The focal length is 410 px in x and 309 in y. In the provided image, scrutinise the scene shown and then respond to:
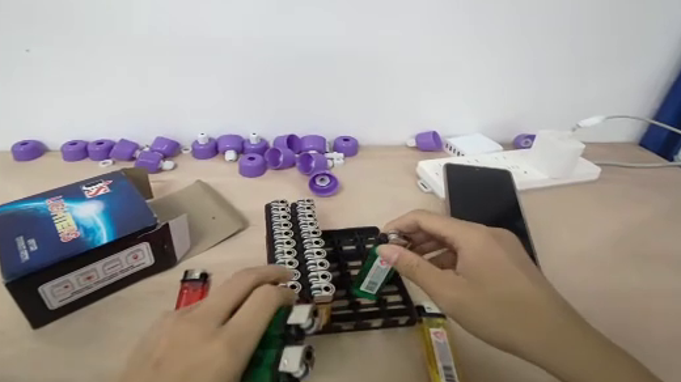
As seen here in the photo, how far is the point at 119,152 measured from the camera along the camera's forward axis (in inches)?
22.18

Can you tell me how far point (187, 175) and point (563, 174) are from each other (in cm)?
48.6

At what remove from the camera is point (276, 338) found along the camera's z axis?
262 millimetres

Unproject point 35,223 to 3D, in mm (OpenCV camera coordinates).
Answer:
(-275, 39, 369)

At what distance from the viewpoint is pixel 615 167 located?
0.65m

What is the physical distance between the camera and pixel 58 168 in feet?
1.82

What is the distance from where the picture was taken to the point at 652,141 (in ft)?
2.34

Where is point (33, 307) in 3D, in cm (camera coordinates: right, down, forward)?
(-25.1, 12.1, 36.3)

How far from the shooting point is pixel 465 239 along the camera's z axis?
293 mm

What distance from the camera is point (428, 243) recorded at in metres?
0.35

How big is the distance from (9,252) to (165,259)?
13.1 centimetres

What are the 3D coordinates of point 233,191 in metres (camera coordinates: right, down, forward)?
(-0.138, 0.000, 0.534)

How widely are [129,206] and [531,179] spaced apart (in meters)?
0.48

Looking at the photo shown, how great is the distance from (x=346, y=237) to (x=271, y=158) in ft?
0.61

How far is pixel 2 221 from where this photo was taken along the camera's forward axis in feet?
1.22

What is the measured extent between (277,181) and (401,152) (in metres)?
0.20

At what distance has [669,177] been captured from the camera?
639mm
